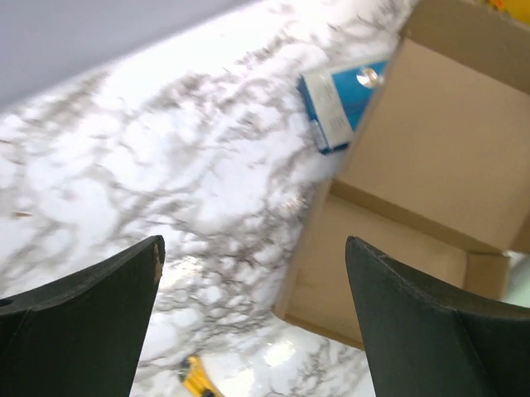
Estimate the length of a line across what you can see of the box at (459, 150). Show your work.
Physical size ≈ 26.2 cm
Opposite edges: (425, 232), (515, 21)
Size in the image = √((515 - 425)² + (232 - 21)²) = 229 px
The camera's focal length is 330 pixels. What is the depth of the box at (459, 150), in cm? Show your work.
Depth = focal length × physical size / size in the image = 330 × 26.2 / 229 = 37.8 cm
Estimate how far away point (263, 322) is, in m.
0.429
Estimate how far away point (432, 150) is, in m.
0.398
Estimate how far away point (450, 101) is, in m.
0.386
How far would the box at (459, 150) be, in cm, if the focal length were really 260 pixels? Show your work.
Depth = focal length × physical size / size in the image = 260 × 26.2 / 229 = 29.7 cm
